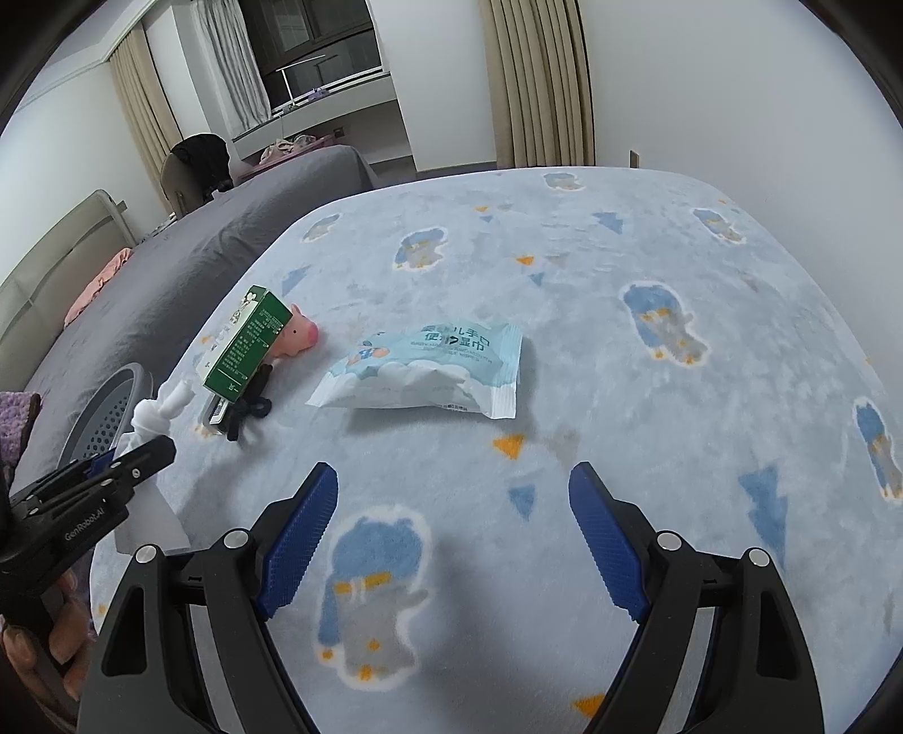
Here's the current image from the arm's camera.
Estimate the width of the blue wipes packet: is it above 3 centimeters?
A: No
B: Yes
B
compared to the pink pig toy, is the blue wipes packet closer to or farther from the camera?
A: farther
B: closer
B
